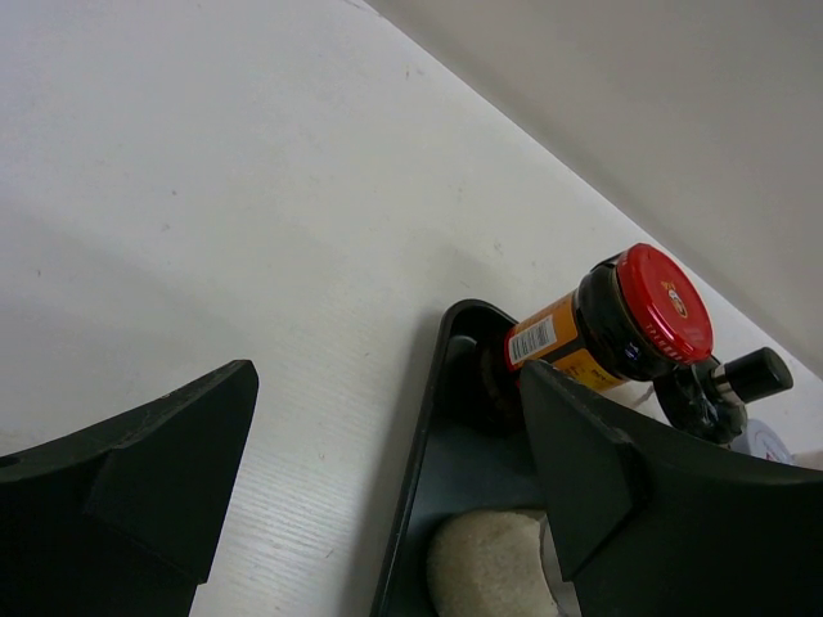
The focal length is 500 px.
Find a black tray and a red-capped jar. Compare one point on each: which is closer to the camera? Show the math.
Black tray: pixel (461, 469), depth ≈ 29.8 cm
Red-capped jar: pixel (635, 321), depth ≈ 23.5 cm
Depths: 23.5 < 29.8
Answer: red-capped jar
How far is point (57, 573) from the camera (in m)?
0.068
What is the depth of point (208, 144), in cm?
30.3
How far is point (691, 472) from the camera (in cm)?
6.4
